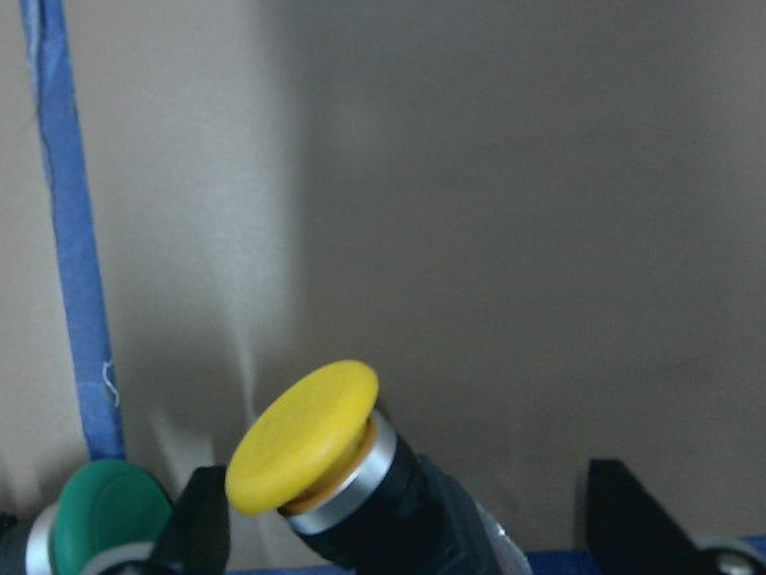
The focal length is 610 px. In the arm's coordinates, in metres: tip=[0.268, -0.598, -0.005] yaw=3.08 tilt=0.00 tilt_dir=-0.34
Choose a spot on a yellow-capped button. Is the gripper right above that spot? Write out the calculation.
Yellow-capped button: at (300, 445)
Where the gripper would land: (402, 479)
Gap right in the image: about -0.023 m
Gap up in the image: about 0.026 m
Image right, in the arm's axes = (cos(yaw), sin(yaw)) = (cos(3.08), sin(3.08)) = (-0.998, 0.062)
Image up, in the arm's axes = (-sin(yaw), cos(yaw)) = (-0.062, -0.998)
Move = gap right * image right + gap up * image up = -0.023 * (-0.998, 0.062) + 0.026 * (-0.062, -0.998) = (0.021, -0.027) m
New position = tip + move = (0.268, -0.598) + (0.021, -0.027) = (0.289, -0.625) m
Length of the move = sqrt(0.021^2 + (-0.027)^2) = 0.034 m
Lined up (within 0.02 m)? 0.034 >= 0.02, so no
